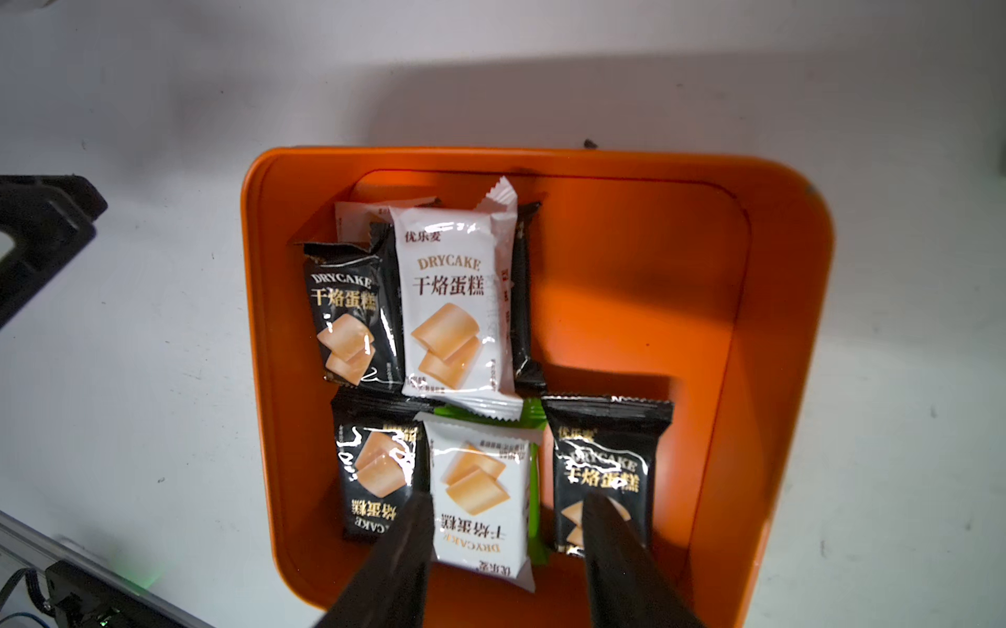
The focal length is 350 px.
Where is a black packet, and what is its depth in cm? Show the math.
Location: (379, 435)
Edge pixels: (366, 540), (387, 394)
Size in the image = sqrt((387 - 366)^2 + (540 - 394)^2) = 148 px
Real size: about 7.1 cm
Depth = focal length * real size / size in the image = 350 * 7.1 / 148 = 16.8 cm
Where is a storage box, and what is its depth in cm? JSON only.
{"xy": [682, 247], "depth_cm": 14.2}
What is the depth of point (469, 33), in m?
0.150
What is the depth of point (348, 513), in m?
0.173
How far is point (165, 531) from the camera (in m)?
0.275
